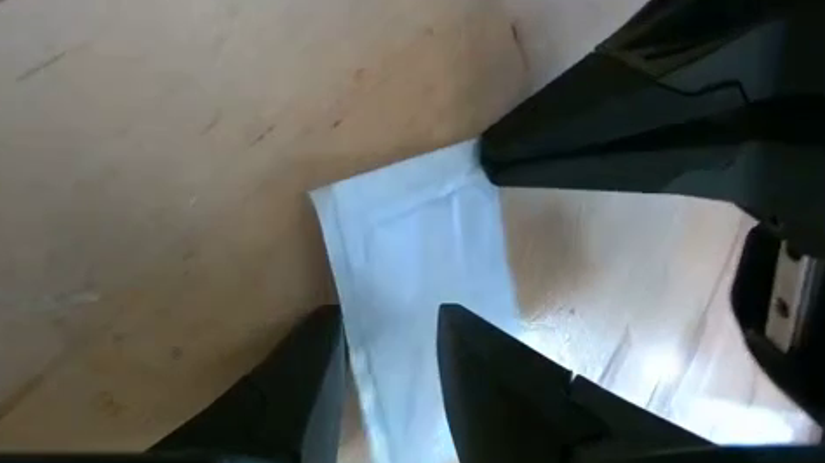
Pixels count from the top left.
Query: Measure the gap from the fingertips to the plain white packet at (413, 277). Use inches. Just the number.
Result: 0.5
